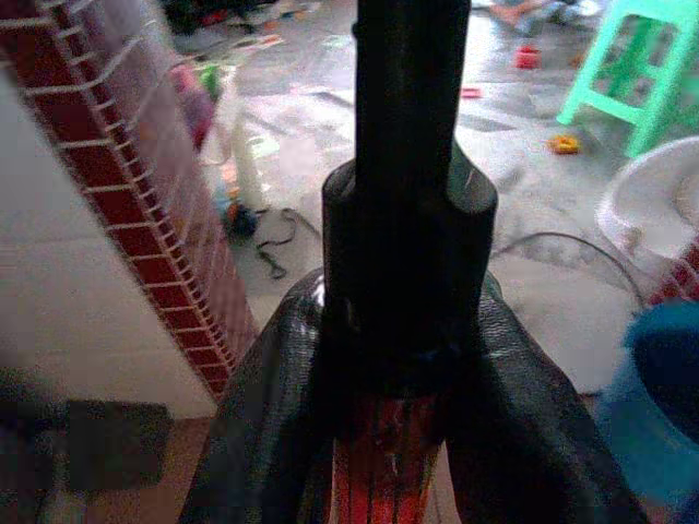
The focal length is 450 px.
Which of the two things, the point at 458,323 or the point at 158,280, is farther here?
the point at 158,280

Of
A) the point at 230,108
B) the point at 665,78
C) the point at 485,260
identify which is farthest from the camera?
the point at 665,78

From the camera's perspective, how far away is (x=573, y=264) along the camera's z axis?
1061 millimetres

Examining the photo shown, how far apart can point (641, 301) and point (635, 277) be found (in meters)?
0.066

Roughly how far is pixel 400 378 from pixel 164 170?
47.9 cm

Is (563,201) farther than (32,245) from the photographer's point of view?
Yes

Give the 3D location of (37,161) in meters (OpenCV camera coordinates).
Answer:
(-0.292, -0.091, 0.413)

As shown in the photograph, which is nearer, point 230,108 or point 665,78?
point 230,108

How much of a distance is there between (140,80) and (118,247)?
0.593ft

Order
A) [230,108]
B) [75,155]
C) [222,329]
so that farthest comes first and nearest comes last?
[230,108] → [222,329] → [75,155]

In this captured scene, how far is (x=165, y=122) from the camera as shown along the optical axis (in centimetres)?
49.8

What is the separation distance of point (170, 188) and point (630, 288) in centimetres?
98.8

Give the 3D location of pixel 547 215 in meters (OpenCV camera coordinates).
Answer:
(0.520, -0.116, 1.181)

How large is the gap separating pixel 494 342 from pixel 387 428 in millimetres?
22

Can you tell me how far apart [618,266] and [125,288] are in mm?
1039

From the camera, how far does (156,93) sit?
47.9 centimetres

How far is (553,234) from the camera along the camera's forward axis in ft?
3.716

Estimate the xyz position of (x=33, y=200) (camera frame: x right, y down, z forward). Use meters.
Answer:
(-0.321, -0.059, 0.448)

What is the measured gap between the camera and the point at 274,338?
0.066 meters

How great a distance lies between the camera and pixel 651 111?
124.2 cm

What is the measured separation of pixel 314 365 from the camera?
0.211 ft

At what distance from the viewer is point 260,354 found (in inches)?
2.55

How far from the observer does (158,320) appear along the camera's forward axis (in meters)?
0.600
